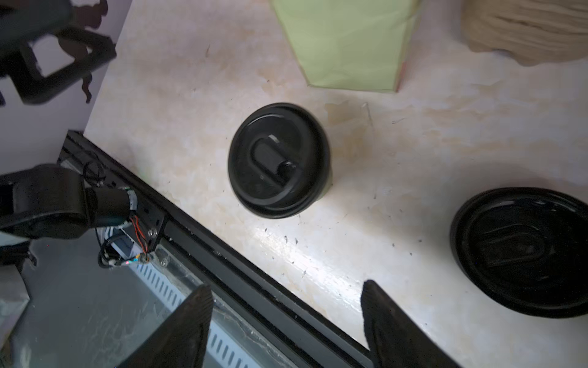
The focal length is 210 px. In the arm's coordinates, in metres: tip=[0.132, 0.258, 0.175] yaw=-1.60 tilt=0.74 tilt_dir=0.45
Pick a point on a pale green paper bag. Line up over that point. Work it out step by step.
Pale green paper bag: pixel (348, 37)
Where the gripper would land: (337, 243)
Gap right in the image ≈ 0.032 m
Gap up in the image ≈ 0.166 m
Image right, in the arm's axes = (cos(yaw), sin(yaw)) = (cos(-1.60), sin(-1.60)) = (-0.029, -1.000)
Image up, in the arm's axes = (-sin(yaw), cos(yaw)) = (1.000, -0.029)
Move = gap right × image right + gap up × image up = 0.032 × (-0.029, -1.000) + 0.166 × (1.000, -0.029) = (0.165, -0.037) m
New position = tip + move = (0.132, 0.258) + (0.165, -0.037) = (0.297, 0.221) m
Distance to move = √(0.165² + (-0.037)²) = 0.169 m
Already lined up (within 0.02 m)? 0.169 ≥ 0.02, so no
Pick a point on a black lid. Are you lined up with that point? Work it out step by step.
Black lid: pixel (519, 230)
Where the gripper would land: (337, 243)
Gap right in the image ≈ 0.153 m
Gap up in the image ≈ 0.018 m
Image right, in the arm's axes = (cos(yaw), sin(yaw)) = (cos(-1.60), sin(-1.60)) = (-0.029, -1.000)
Image up, in the arm's axes = (-sin(yaw), cos(yaw)) = (1.000, -0.029)
Move = gap right × image right + gap up × image up = 0.153 × (-0.029, -1.000) + 0.018 × (1.000, -0.029) = (0.014, -0.154) m
New position = tip + move = (0.132, 0.258) + (0.014, -0.154) = (0.146, 0.104) m
Distance to move = √(0.014² + (-0.154)²) = 0.155 m
Lined up (within 0.02 m)? 0.155 ≥ 0.02, so no
